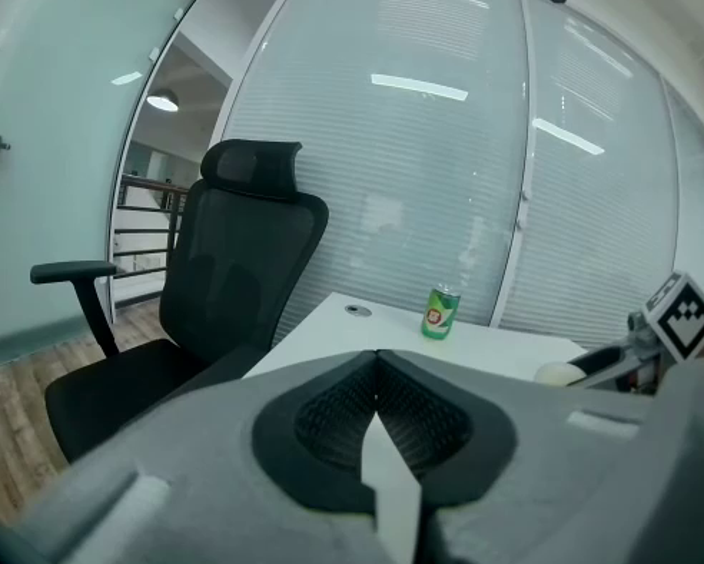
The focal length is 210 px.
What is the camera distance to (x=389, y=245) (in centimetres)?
64.0

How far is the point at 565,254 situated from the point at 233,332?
1.067 meters

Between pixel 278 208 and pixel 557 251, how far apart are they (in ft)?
2.920

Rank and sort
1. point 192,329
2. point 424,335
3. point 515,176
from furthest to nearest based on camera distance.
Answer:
point 192,329 → point 515,176 → point 424,335

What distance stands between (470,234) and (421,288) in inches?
8.93

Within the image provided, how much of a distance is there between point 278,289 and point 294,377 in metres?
0.488

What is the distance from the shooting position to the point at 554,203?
0.499m

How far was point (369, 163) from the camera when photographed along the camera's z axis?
59.9cm

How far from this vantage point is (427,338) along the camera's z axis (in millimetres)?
455

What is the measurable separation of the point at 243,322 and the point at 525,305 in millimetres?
858

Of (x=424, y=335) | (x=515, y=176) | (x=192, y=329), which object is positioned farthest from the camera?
(x=192, y=329)

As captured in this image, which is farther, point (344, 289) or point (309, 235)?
point (344, 289)

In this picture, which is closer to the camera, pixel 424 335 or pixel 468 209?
pixel 424 335

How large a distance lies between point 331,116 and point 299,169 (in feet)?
0.683

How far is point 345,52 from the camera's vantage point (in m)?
0.520

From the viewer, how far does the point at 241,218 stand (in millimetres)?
573

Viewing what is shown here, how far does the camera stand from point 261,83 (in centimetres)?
60.0

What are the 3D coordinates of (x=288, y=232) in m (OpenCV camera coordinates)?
(-0.168, -0.126, 0.547)

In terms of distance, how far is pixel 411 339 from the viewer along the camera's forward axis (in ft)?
1.437

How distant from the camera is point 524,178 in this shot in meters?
0.498

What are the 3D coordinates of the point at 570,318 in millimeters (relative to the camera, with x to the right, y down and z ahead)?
(777, 165, 562)

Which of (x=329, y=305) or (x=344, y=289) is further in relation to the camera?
(x=344, y=289)

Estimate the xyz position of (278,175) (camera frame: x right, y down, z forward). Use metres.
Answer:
(-0.198, -0.272, 0.512)
